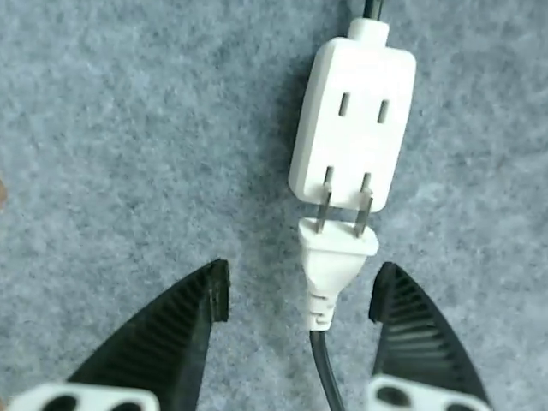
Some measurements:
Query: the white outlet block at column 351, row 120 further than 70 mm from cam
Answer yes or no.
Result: yes
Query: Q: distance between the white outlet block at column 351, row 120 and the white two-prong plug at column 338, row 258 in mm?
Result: 43 mm
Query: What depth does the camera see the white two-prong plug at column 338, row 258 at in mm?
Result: The white two-prong plug at column 338, row 258 sits about 124 mm away.
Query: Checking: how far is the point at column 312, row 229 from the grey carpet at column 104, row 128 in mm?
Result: Looks like 81 mm.
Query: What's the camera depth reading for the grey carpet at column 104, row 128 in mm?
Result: The depth is 138 mm.
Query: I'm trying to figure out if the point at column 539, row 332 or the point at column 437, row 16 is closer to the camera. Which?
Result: The point at column 437, row 16 is in front.
